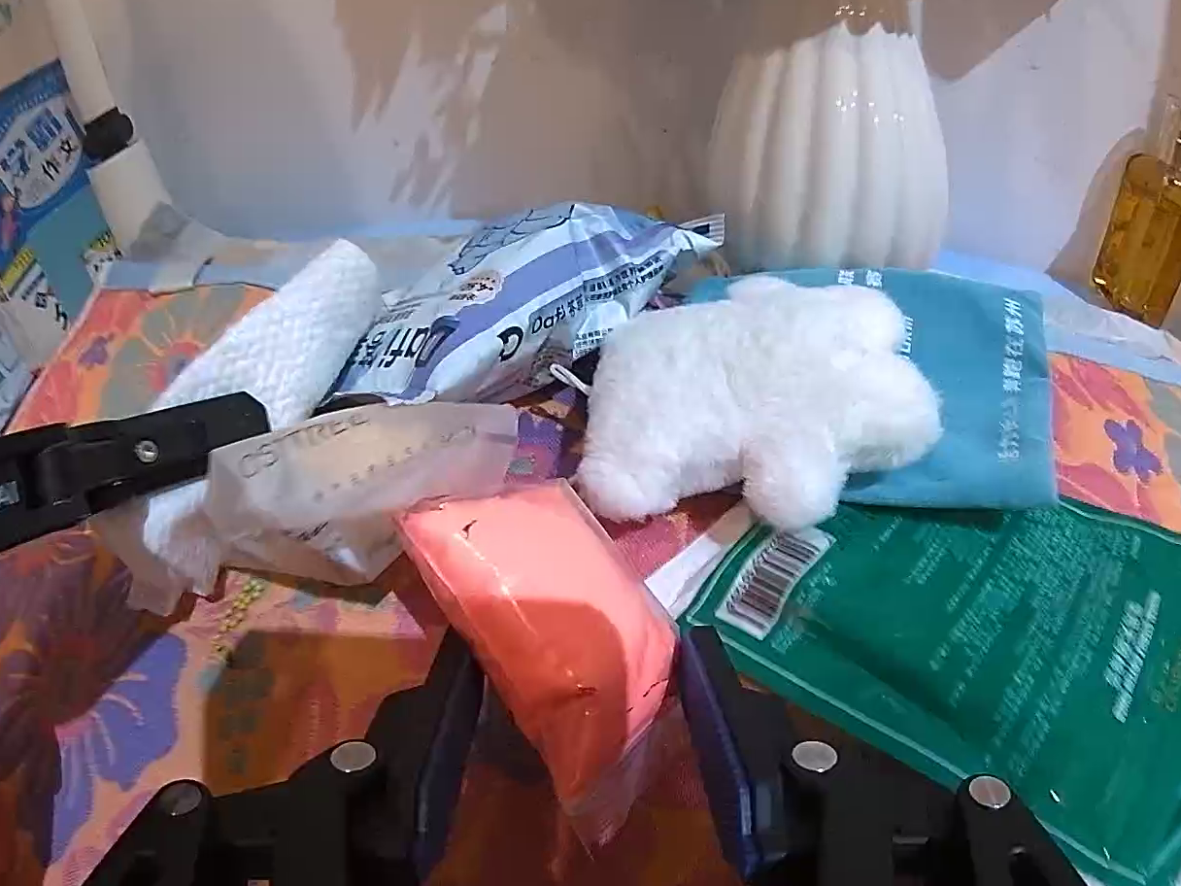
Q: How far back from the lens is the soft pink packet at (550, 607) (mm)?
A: Its depth is about 109 millimeters.
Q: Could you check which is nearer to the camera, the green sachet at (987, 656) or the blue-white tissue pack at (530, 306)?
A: The green sachet.
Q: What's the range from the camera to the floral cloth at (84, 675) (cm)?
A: Its depth is about 14.3 centimeters.
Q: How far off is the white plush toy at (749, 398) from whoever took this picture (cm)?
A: Estimated at 13.6 centimeters.
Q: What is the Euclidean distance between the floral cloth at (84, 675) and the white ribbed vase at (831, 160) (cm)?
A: Around 29.2 centimeters.
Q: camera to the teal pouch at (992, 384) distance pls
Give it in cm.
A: It's roughly 13.2 centimeters from the lens.
